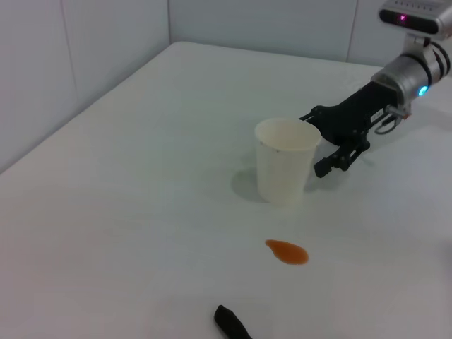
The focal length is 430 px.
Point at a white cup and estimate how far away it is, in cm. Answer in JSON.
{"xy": [287, 141], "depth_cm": 48.4}
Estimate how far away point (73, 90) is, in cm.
63.4
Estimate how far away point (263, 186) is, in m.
0.483
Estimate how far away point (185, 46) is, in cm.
95.0
